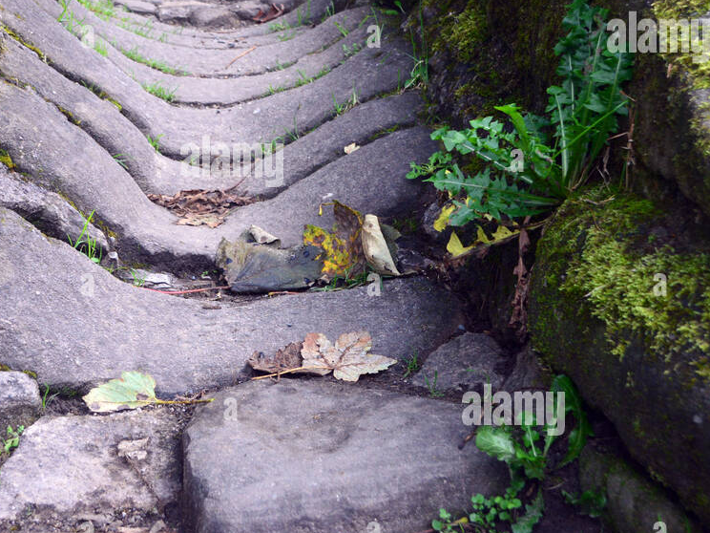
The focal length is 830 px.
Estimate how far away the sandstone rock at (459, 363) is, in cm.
226.4
